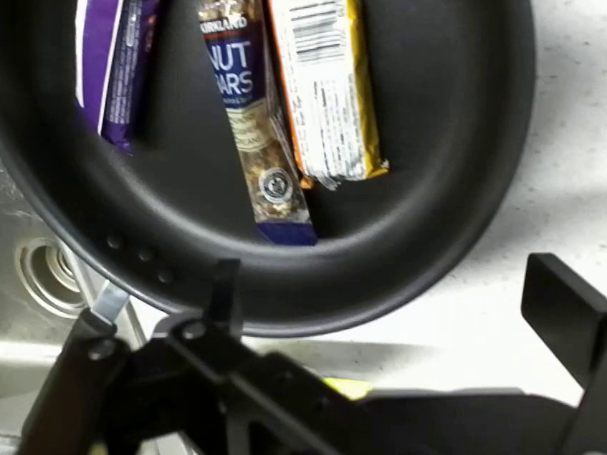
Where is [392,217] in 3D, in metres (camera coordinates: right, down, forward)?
(0.051, -0.006, 0.303)

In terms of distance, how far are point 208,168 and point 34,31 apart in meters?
0.122

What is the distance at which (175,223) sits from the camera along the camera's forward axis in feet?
1.109

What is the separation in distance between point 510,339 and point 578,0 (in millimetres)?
193

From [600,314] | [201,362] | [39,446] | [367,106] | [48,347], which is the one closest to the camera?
[39,446]

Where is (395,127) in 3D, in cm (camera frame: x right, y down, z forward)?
(4.8, -5.3, 27.9)

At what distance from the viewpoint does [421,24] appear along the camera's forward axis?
0.250 metres

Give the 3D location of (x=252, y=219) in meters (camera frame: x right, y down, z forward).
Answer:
(-0.032, -0.005, 0.331)

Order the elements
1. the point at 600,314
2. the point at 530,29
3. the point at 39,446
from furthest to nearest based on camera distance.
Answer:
the point at 530,29
the point at 600,314
the point at 39,446

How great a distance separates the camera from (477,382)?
35.1 centimetres

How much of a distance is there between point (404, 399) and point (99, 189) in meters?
0.273

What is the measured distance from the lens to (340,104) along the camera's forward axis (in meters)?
0.251

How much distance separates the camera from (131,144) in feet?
1.057

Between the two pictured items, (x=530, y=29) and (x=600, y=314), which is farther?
(x=530, y=29)

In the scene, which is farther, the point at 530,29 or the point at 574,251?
the point at 574,251

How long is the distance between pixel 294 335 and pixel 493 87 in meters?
0.169

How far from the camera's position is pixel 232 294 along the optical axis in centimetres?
13.3

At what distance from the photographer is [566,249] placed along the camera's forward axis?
292 millimetres

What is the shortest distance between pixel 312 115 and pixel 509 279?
153 mm

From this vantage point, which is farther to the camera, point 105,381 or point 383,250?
point 383,250

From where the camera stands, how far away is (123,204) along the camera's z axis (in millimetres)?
329

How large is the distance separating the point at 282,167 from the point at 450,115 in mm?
89

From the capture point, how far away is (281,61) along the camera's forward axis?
249 mm
